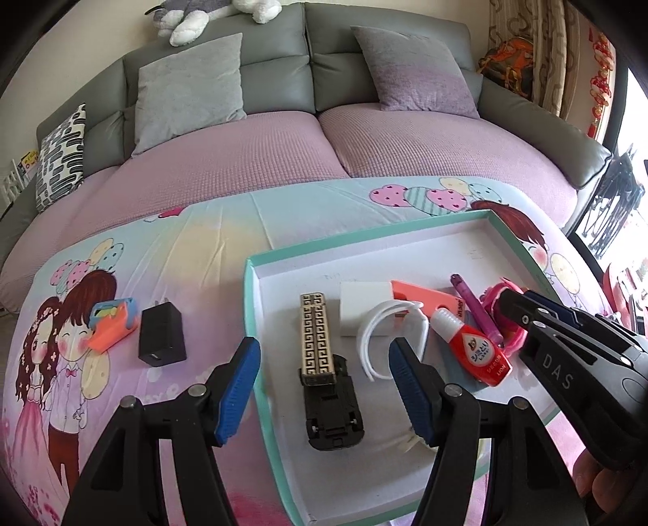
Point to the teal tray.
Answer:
[259,364]

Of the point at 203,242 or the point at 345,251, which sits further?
the point at 203,242

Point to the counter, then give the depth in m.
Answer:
(194,251), 0.267 m

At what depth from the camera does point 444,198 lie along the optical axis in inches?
12.11

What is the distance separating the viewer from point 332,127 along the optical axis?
1.978 ft

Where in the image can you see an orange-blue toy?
[112, 321]

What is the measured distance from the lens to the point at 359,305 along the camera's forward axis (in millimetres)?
184

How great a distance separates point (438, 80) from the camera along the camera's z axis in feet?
1.833

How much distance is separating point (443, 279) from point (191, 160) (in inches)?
21.04

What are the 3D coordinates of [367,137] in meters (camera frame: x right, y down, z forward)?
(0.097, -0.307, 0.473)

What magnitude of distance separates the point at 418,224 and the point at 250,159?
350 mm

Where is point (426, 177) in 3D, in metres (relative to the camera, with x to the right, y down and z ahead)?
(0.167, -0.164, 0.352)

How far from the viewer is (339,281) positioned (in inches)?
9.14

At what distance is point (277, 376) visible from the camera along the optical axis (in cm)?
18.1

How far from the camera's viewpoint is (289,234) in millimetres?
273

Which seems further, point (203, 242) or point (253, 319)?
point (203, 242)

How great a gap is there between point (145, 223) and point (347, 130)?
0.497 m

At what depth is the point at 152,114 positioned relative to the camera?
51.1cm

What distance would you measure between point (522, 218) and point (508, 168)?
0.252 meters

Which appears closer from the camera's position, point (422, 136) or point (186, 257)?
point (186, 257)

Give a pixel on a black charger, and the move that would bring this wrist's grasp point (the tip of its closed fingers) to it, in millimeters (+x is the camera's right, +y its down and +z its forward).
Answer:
(161, 336), offset (-139, 15, 49)
